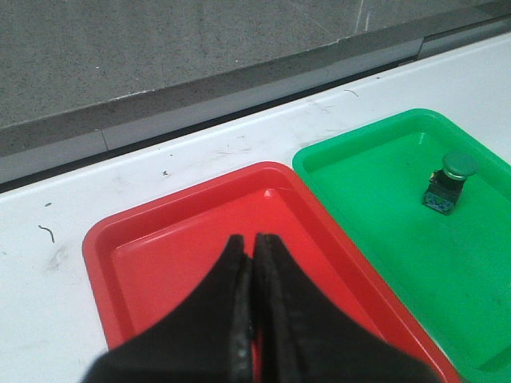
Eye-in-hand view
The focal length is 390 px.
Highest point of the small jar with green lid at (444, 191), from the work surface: 52 mm
